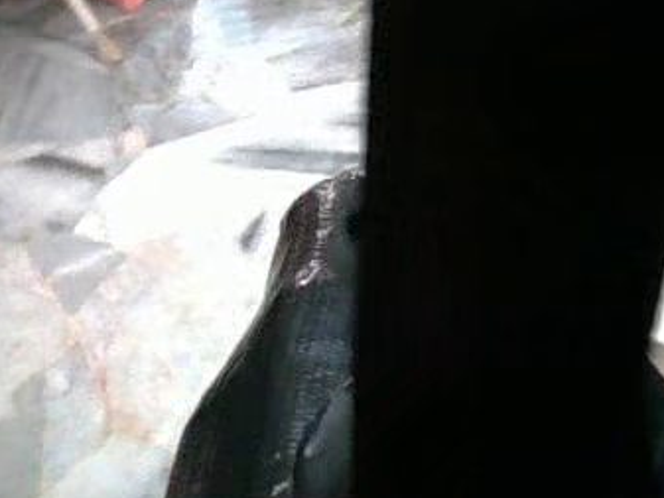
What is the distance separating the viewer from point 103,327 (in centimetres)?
121.7

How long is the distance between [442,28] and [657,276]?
0.024 m

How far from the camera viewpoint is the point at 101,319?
1.228 meters

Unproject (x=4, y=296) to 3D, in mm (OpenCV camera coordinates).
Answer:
(-516, 74, 1286)

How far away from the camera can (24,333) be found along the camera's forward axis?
4.010 feet

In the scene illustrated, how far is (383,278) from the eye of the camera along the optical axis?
6.0cm

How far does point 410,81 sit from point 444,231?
0.037 ft

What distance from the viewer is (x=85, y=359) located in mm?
1174

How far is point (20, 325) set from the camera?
123.4 centimetres

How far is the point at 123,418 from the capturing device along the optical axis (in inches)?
42.96

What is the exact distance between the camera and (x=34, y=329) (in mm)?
1228

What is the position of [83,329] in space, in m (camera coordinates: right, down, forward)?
(-0.371, 0.120, 1.218)

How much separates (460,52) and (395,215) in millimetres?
13

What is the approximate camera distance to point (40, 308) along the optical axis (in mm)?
1259

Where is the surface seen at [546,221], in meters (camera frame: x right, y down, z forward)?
(0.016, -0.002, 0.058)
